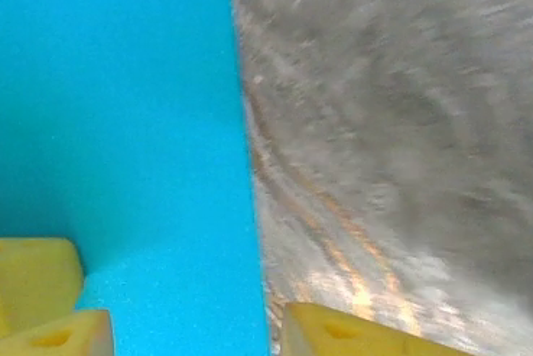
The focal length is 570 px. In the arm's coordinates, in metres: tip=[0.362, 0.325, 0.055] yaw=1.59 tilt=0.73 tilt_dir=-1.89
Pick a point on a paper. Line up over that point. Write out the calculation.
Paper: at (91, 61)
Spot straight below the gripper: (308, 253)
Offset right in the picture ~ -0.057 m
Offset up in the picture ~ 0.039 m
Picture right, in the arm's axes = (cos(yaw), sin(yaw)) = (cos(1.59), sin(1.59)) = (-0.019, 1.000)
Picture up, in the arm's axes = (-sin(yaw), cos(yaw)) = (-1.000, -0.019)
Move = offset right * picture right + offset up * picture up = -0.057 * (-0.019, 1.000) + 0.039 * (-1.000, -0.019) = (-0.038, -0.058) m
New position = tip + move = (0.362, 0.325) + (-0.038, -0.058) = (0.324, 0.267) m
Length of the move = sqrt((-0.038)**2 + (-0.058)**2) = 0.069 m
Lined up before the move (within 0.02 m)? 0.069 >= 0.02, so no
